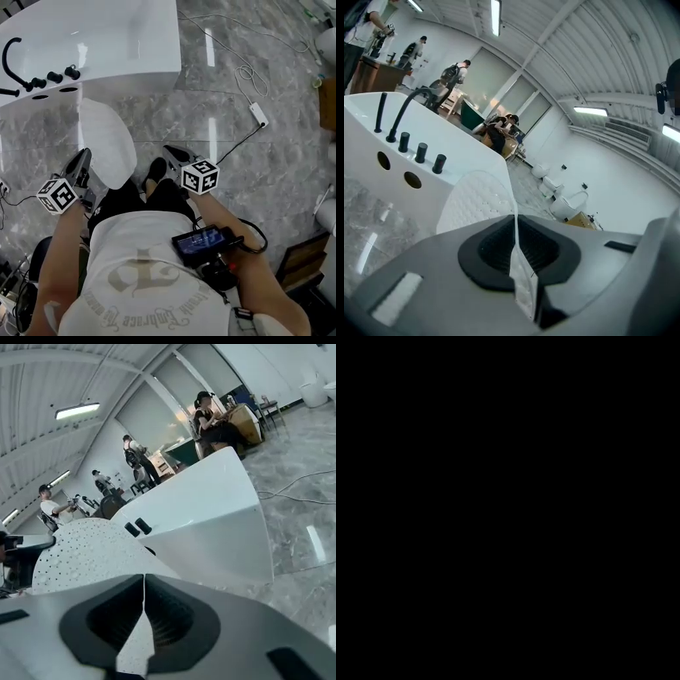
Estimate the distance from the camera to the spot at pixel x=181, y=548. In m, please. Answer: 0.62 m
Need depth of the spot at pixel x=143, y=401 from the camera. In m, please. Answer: 2.99 m
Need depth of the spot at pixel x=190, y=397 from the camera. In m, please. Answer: 2.71 m
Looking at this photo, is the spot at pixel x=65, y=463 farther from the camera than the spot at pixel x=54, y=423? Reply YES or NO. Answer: YES
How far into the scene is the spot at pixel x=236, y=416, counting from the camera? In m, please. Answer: 1.64 m
